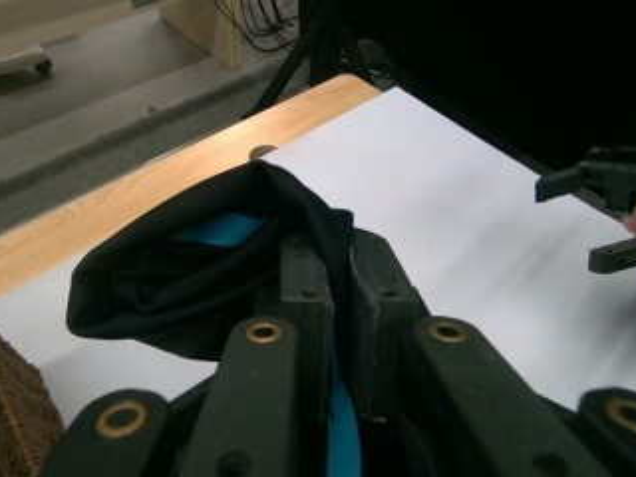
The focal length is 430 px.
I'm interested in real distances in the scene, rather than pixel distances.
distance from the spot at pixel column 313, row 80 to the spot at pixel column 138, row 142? about 714 millimeters
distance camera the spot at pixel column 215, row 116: about 1609 millimeters
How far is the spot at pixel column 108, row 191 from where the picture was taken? about 533 millimeters
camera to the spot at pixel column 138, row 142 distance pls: about 1479 millimeters
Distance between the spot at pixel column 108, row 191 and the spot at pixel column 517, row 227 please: about 509 millimeters
